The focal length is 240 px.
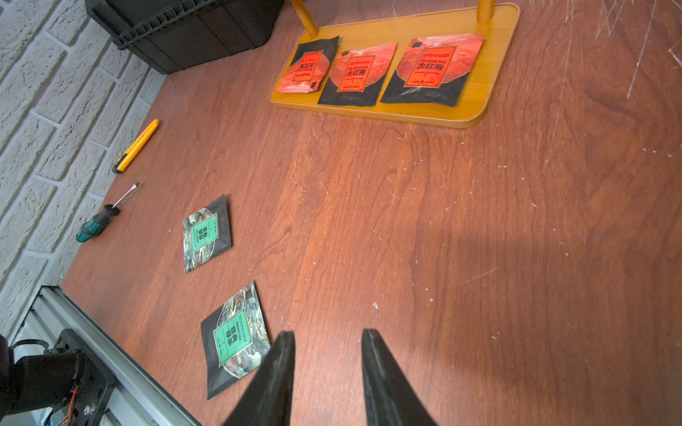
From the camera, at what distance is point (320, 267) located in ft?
0.82

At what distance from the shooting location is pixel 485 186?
0.21m

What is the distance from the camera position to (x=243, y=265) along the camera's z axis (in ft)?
0.97

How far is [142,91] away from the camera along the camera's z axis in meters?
0.67

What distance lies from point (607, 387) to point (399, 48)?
327 mm

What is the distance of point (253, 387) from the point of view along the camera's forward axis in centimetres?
6.7

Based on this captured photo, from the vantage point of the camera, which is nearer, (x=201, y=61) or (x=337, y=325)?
(x=337, y=325)

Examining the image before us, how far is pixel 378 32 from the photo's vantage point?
1.038ft

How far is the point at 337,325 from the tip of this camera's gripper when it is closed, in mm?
136

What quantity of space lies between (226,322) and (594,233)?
339mm

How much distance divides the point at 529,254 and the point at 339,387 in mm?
181

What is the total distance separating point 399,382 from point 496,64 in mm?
276

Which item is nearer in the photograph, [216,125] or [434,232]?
[434,232]

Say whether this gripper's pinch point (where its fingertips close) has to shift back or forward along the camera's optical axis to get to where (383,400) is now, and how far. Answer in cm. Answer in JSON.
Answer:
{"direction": "back", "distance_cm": 3.1}

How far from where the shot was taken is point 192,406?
10.29 inches

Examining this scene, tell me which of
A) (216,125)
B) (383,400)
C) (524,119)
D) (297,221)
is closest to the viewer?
(383,400)

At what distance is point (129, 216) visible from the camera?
1.540 feet

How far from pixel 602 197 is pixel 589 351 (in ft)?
0.33

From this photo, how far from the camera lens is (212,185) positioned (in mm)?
378

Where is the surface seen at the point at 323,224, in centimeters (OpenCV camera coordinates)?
(-0.7, 1.6, 26.4)

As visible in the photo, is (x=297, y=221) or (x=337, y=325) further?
(x=297, y=221)

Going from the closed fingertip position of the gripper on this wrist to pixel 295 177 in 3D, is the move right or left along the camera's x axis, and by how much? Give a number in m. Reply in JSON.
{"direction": "left", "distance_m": 0.044}

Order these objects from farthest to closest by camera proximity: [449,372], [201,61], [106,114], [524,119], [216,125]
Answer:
[106,114] > [201,61] > [216,125] > [524,119] > [449,372]

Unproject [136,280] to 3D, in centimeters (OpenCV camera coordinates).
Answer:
(-31.0, 10.8, 38.6)

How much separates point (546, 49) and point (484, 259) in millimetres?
197

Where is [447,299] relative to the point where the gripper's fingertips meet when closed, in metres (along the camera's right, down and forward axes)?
(0.094, 0.017, 0.097)

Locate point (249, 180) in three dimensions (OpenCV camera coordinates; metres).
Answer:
(-0.114, -0.038, 0.343)
